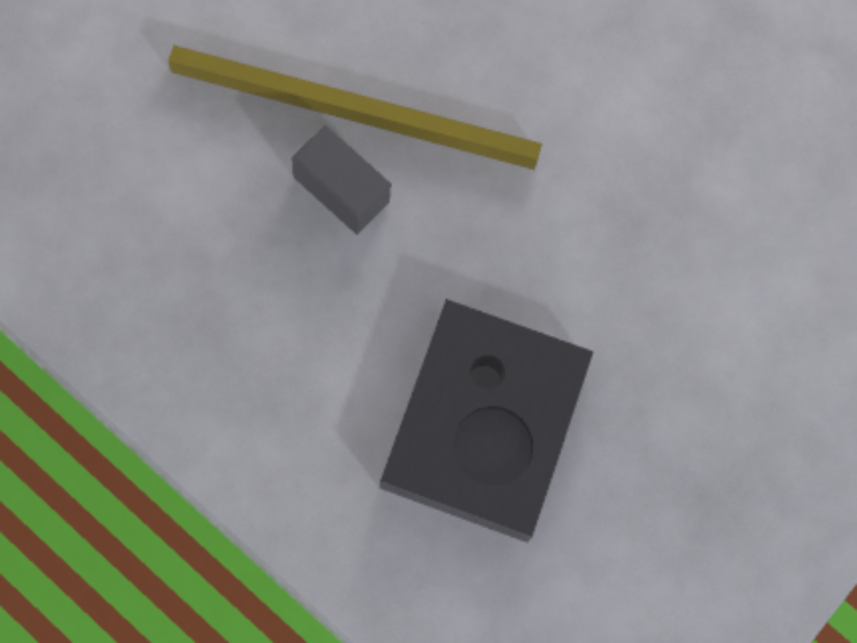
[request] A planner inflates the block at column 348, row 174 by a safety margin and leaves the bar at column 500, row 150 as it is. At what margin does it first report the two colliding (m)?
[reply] 0.017 m
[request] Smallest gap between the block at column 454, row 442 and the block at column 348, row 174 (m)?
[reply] 0.058 m
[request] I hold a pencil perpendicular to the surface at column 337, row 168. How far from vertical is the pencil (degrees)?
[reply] 0 deg
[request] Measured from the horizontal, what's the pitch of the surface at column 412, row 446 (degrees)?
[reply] 0 deg
